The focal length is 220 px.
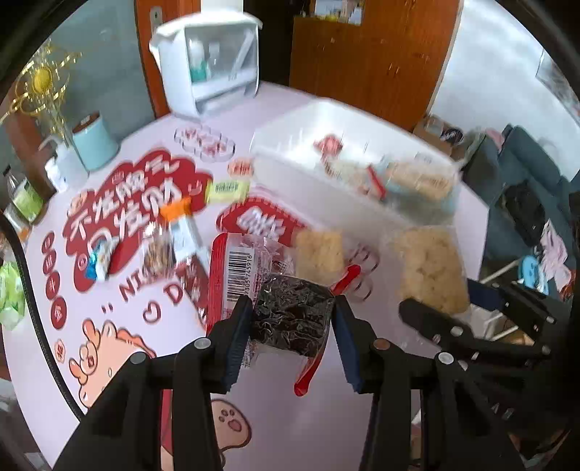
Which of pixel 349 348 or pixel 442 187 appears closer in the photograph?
pixel 349 348

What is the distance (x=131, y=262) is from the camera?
271mm

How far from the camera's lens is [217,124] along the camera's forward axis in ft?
1.558

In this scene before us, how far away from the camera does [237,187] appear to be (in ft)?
1.096

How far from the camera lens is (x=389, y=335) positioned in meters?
0.243

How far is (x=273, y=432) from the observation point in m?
0.177

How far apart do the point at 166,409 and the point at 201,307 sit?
0.454ft

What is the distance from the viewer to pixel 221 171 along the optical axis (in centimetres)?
37.8

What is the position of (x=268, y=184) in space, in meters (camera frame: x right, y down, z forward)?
(-0.032, -0.095, 0.340)

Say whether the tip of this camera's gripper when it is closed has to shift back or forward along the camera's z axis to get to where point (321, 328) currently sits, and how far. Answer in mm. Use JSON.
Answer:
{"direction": "back", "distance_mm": 29}

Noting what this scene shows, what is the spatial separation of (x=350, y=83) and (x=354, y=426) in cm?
208.3

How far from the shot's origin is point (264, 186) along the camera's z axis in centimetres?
35.3

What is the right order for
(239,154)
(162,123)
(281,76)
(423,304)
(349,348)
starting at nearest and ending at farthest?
(349,348), (423,304), (239,154), (162,123), (281,76)

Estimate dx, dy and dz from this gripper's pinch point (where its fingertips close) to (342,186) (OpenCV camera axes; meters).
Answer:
(0.064, -0.104, 0.118)

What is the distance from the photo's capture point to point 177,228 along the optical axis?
0.284 m

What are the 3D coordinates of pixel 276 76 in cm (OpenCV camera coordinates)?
(-16.0, -226.1, 236.0)

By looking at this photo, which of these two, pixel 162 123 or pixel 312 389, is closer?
pixel 312 389

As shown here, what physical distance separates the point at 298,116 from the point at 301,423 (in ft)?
1.539

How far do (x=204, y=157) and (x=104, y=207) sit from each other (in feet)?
0.761

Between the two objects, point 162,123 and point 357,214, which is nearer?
point 357,214

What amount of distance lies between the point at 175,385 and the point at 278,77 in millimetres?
3250

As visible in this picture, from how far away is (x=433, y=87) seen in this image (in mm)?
1046

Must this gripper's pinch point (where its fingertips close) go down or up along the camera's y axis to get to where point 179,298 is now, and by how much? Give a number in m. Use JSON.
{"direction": "down", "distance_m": 0.032}

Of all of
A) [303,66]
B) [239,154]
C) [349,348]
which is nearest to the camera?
[349,348]

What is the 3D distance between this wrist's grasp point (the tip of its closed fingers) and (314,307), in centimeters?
2.9

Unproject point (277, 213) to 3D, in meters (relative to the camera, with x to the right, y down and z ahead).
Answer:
(-0.017, -0.048, 0.331)

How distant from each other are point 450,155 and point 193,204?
1569 mm
